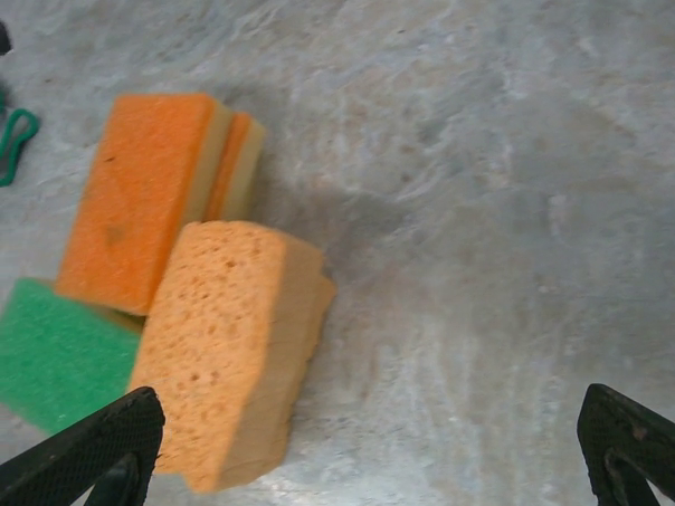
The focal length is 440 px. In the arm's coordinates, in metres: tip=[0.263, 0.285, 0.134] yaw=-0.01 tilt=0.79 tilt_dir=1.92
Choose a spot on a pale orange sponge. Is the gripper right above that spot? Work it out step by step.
Pale orange sponge: at (244, 295)
Going straight down, the gripper lands at: (457, 390)
Offset right in the picture ≈ -0.074 m
Offset up in the picture ≈ 0.038 m
Picture right, in the arm's axes = (cos(yaw), sin(yaw)) = (cos(-0.01), sin(-0.01)) = (1.000, -0.010)
Picture up, in the arm's axes = (-sin(yaw), cos(yaw)) = (0.010, 1.000)
Move = offset right · picture right + offset up · picture up = -0.074 · (1.000, -0.010) + 0.038 · (0.010, 1.000) = (-0.074, 0.039) m
Goal = tip + move = (0.263, 0.285) + (-0.074, 0.039) = (0.189, 0.324) m
Distance to move = √((-0.074)² + 0.039²) = 0.084 m
Lined up (within 0.02 m)? 0.084 ≥ 0.02, so no
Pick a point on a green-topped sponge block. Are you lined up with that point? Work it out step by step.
Green-topped sponge block: at (68, 351)
Going straight down, the gripper lands at: (457, 390)
Offset right in the picture ≈ -0.206 m
Offset up in the picture ≈ 0.019 m
Picture right, in the arm's axes = (cos(yaw), sin(yaw)) = (cos(-0.01), sin(-0.01)) = (1.000, -0.010)
Picture up, in the arm's axes = (-sin(yaw), cos(yaw)) = (0.010, 1.000)
Move = offset right · picture right + offset up · picture up = -0.206 · (1.000, -0.010) + 0.019 · (0.010, 1.000) = (-0.206, 0.021) m
Goal = tip + move = (0.263, 0.285) + (-0.206, 0.021) = (0.057, 0.306) m
Distance to move = √((-0.206)² + 0.021²) = 0.207 m
Lined up (within 0.02 m)? 0.207 ≥ 0.02, so no
